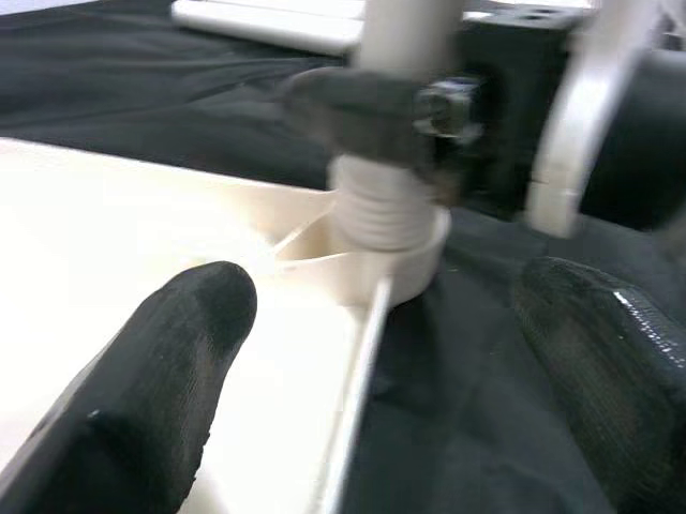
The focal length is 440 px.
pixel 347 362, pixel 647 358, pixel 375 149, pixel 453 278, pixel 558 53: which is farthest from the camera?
pixel 453 278

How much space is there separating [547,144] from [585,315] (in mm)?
51

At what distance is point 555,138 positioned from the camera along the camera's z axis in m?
0.103

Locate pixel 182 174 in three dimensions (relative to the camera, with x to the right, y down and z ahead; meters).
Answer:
(-0.079, -0.039, 0.208)

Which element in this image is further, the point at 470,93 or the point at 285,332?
the point at 285,332

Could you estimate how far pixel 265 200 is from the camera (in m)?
0.205

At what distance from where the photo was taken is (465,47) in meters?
0.115

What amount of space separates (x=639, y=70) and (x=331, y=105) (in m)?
0.081

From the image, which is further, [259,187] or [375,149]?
[259,187]

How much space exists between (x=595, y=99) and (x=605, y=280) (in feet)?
0.154

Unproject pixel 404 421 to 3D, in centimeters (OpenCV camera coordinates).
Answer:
(2.2, 6.3, 16.2)

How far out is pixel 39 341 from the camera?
16.7 cm

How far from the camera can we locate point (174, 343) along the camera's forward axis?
6.7cm

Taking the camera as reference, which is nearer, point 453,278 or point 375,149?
point 375,149

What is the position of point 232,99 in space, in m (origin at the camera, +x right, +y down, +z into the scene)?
(-0.090, -0.123, 0.340)

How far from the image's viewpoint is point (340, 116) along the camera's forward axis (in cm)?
13.3

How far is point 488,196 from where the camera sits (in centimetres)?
12.7

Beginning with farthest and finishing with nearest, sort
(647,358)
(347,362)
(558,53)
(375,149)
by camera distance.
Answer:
(347,362)
(375,149)
(558,53)
(647,358)

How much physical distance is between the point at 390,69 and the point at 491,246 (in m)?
0.133

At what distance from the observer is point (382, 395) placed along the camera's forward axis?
0.556ft

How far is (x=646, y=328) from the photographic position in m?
0.063

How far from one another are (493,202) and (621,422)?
0.248 ft

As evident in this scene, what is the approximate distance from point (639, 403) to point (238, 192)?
0.180 meters
